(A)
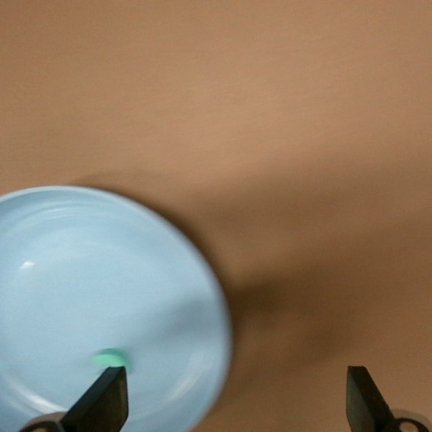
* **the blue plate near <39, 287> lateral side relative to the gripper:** left
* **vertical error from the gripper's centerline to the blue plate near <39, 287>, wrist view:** up: 1.8 cm
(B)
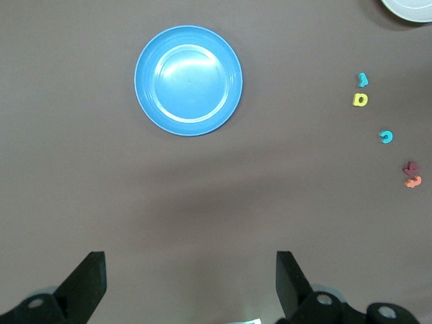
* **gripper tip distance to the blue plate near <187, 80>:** 42.6 cm
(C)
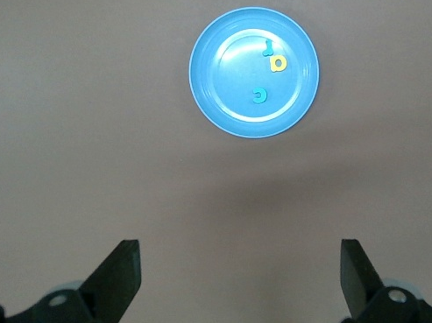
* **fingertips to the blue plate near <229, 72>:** 39.5 cm
